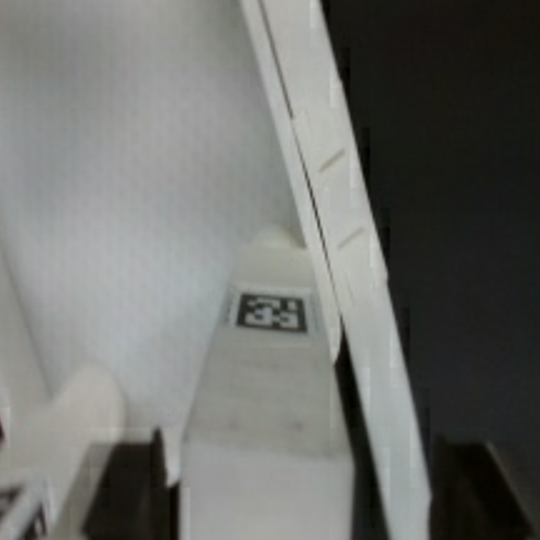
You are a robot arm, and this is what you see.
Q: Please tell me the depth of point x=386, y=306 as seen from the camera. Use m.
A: 0.170 m
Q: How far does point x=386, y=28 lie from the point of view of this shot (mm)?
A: 182 mm
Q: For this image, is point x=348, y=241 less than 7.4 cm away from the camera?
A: nope
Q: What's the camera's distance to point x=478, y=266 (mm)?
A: 195 mm
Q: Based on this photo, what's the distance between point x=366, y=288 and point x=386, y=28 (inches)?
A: 2.7 in
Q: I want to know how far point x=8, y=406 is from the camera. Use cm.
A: 18.1 cm
